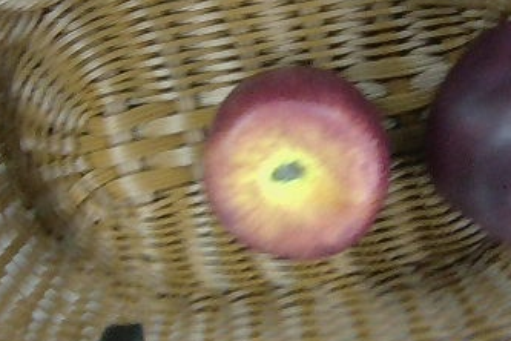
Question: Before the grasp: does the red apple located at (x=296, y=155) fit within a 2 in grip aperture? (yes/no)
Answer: no

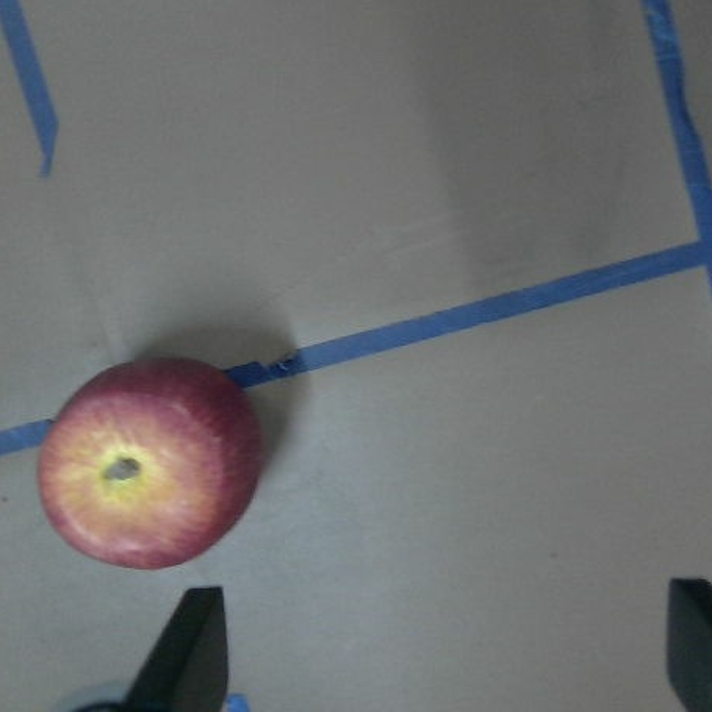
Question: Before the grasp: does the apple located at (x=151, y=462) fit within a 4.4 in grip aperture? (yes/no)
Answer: yes

